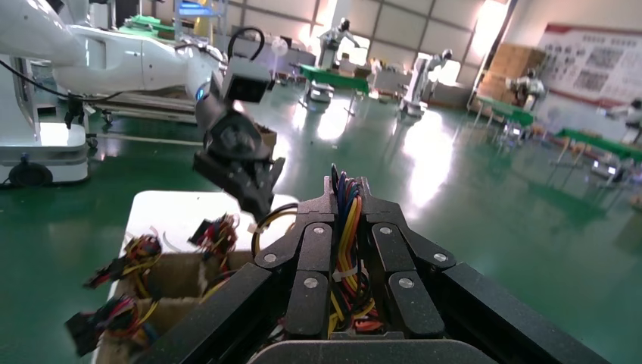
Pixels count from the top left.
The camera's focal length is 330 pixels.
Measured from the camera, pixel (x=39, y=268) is 1.6 meters away.
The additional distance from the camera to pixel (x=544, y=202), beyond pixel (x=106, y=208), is 2.3 meters.
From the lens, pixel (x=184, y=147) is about 3.2 meters away.
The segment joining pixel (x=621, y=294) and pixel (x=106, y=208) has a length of 4.1 meters.
